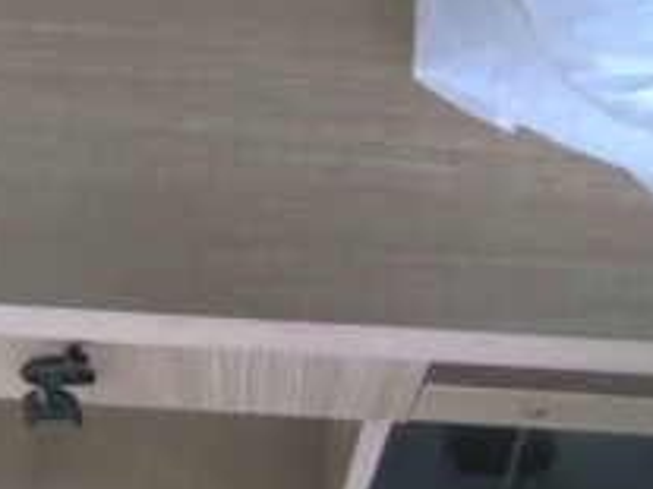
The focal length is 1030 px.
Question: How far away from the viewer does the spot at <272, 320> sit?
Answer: About 36.5 centimeters

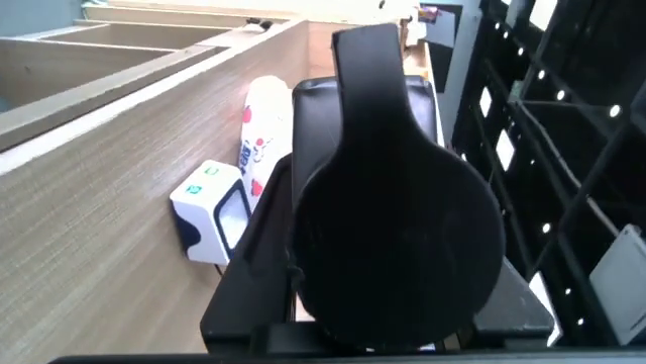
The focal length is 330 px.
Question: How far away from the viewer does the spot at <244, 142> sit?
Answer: About 53.5 centimeters

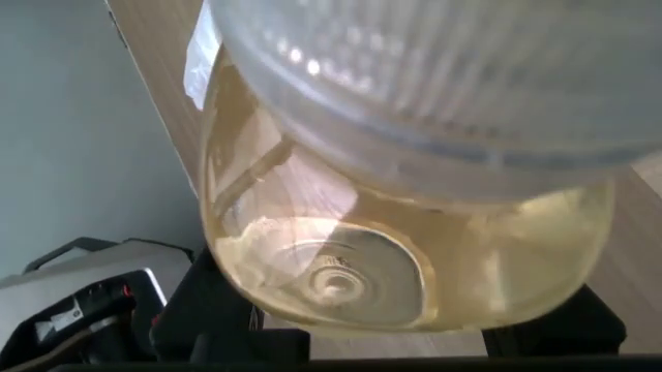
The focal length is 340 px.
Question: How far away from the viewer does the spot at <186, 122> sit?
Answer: About 37.4 centimeters

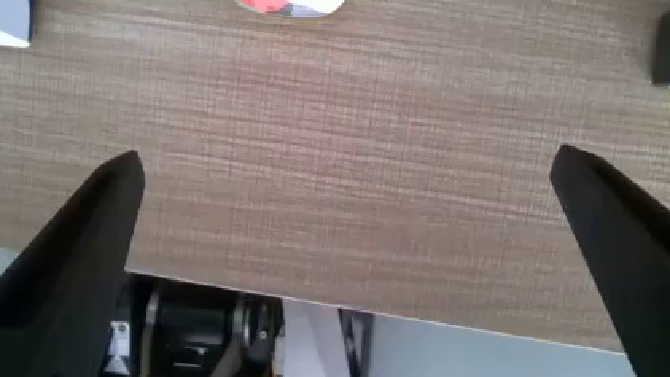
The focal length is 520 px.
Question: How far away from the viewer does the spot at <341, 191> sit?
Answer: About 25.3 centimeters

